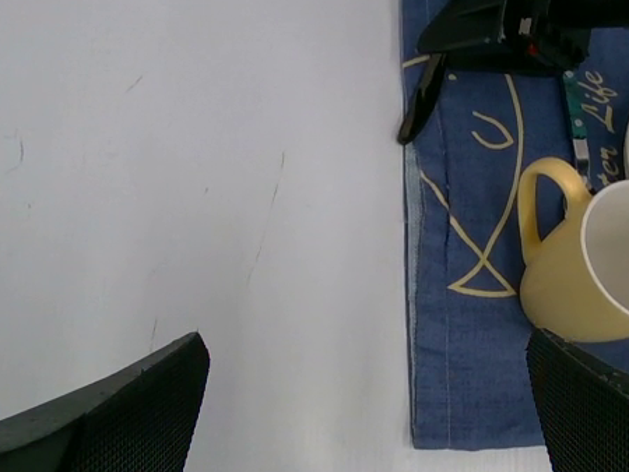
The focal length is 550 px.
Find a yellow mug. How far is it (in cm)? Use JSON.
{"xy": [626, 268], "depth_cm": 33.5}
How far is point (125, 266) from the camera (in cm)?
33.5
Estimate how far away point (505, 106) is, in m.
0.412
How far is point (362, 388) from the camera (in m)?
0.337
